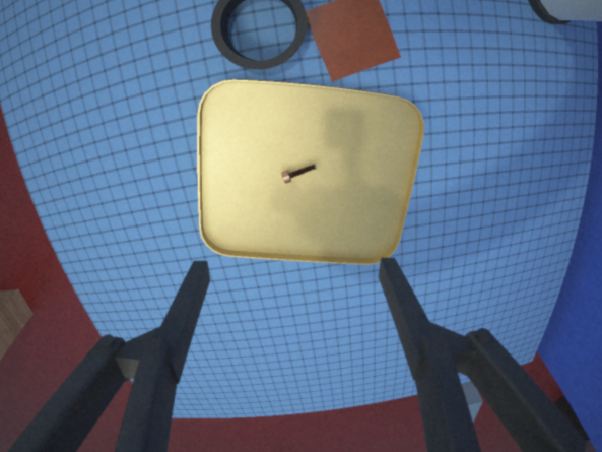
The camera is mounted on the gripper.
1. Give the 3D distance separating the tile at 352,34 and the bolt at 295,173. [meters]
Around 0.176 m, point to point.
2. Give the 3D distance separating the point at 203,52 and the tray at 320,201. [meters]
Around 0.230 m, point to point.
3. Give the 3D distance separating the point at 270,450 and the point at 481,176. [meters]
Around 2.213 m, point to point.
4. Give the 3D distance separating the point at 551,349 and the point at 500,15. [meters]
Around 0.700 m, point to point.
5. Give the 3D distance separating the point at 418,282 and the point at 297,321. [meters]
Around 0.198 m, point to point.
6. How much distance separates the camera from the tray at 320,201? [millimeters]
About 433 mm.
